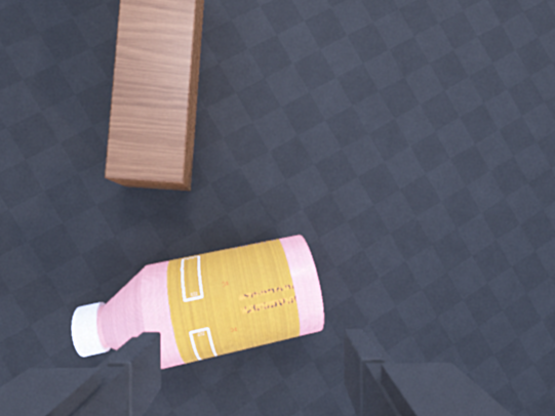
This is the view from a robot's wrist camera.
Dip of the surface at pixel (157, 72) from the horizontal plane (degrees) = 0
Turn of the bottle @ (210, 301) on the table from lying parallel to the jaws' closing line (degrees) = 10
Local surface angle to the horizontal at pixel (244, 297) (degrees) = 8
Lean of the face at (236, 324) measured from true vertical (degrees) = 73
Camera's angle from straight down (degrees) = 8
